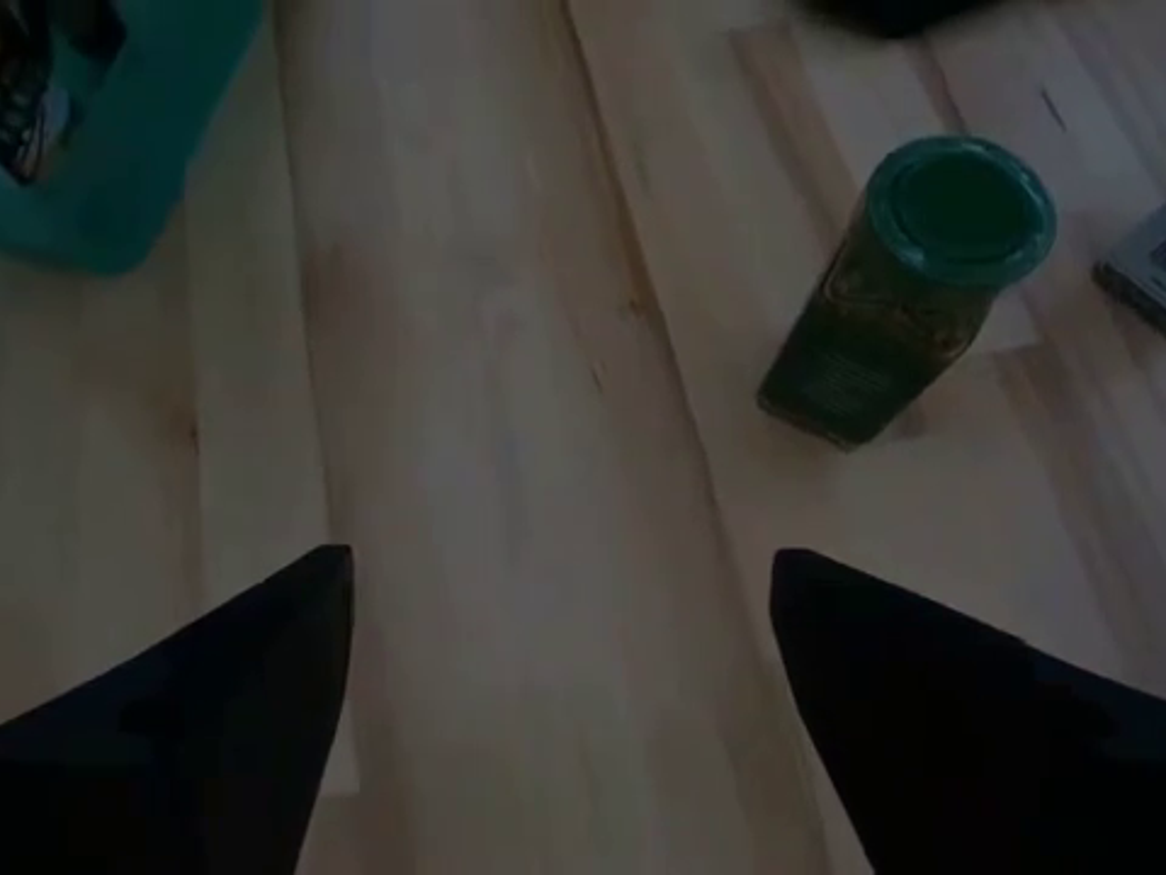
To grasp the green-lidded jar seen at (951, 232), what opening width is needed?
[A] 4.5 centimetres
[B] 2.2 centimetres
A
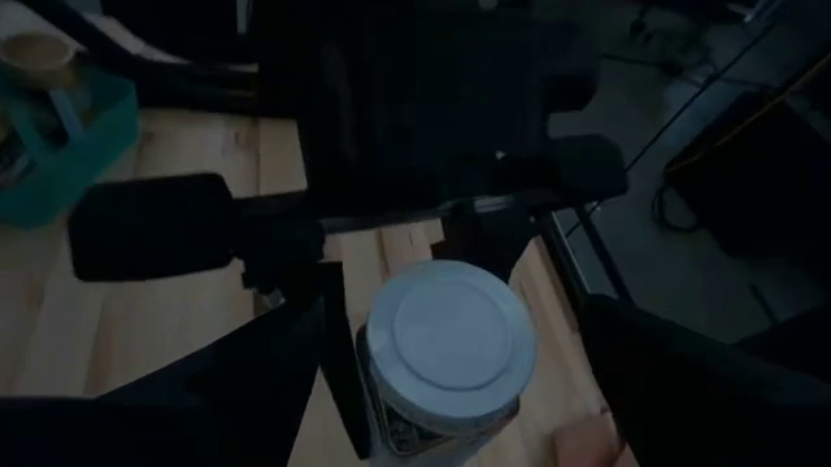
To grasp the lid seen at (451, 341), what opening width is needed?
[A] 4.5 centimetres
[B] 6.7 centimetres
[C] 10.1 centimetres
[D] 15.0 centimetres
A
